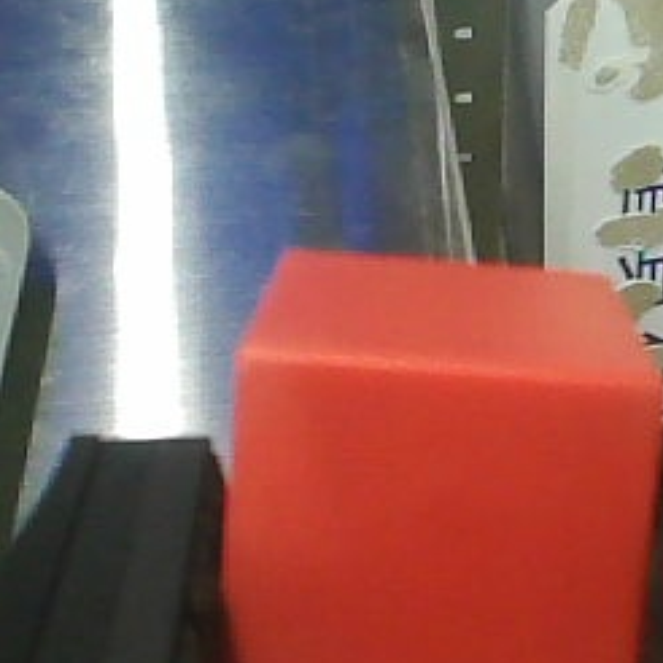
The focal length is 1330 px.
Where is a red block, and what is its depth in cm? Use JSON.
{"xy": [443, 502], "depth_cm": 10.1}
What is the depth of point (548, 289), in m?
0.12
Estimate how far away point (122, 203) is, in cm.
41.6
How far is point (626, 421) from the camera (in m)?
0.10
